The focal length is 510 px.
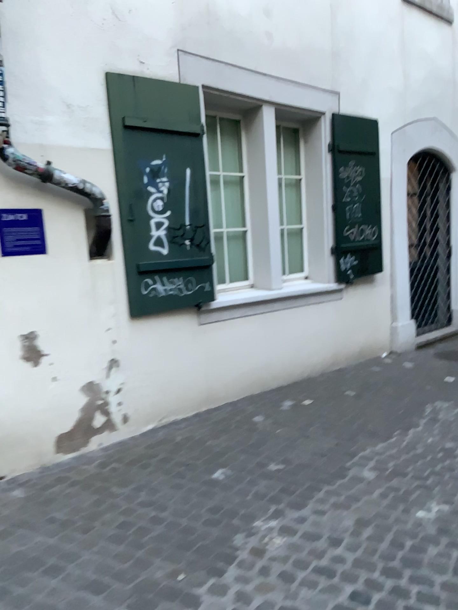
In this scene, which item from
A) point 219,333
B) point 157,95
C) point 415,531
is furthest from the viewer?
point 219,333

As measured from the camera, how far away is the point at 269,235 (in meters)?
4.66

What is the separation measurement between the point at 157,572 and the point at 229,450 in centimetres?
126

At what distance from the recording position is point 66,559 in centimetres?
219

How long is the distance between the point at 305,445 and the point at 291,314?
1.74 meters

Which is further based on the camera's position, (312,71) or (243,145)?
(312,71)

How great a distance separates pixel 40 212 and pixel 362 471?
2487 mm

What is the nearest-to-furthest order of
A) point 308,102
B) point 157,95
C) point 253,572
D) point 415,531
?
point 253,572 < point 415,531 < point 157,95 < point 308,102

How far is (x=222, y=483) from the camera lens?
113 inches

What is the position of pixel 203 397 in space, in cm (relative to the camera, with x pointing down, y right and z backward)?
(81, -21, -415)

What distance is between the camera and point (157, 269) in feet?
12.3

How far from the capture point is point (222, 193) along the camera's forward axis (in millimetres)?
4688

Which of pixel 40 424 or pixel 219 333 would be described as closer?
pixel 40 424

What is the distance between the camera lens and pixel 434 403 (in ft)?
13.6

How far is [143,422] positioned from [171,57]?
2.72 metres

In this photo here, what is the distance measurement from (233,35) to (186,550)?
3821 millimetres

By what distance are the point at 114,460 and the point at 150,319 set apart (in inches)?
41.0

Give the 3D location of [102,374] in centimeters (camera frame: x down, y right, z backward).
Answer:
(52, -86, -348)

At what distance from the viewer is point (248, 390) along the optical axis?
452cm

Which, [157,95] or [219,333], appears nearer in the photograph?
[157,95]

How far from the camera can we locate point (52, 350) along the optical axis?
3234mm

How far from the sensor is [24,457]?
3.12 m

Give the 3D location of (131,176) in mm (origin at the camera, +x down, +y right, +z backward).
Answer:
(-856, -679, -3566)
